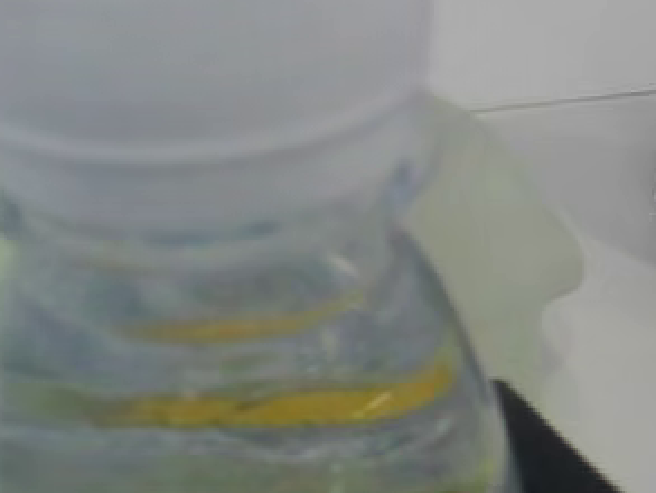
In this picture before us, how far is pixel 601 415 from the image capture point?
295 millimetres

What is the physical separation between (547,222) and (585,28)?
24.3 cm

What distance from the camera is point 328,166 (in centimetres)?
32.0

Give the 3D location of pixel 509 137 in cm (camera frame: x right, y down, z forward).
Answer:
(6.5, -4.0, 40.6)

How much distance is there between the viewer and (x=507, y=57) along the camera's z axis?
46.0cm

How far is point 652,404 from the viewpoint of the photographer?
0.30 metres

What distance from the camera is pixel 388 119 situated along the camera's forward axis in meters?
0.32

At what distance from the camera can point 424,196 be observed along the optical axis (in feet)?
0.98

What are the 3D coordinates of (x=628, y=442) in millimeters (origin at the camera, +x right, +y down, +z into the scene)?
(74, 48, 289)

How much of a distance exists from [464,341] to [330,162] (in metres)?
0.07

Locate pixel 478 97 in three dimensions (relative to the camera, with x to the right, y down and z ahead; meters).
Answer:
(0.058, -0.058, 0.429)

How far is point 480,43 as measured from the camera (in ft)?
1.53

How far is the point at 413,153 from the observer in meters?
0.31

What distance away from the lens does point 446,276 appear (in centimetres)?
28.1
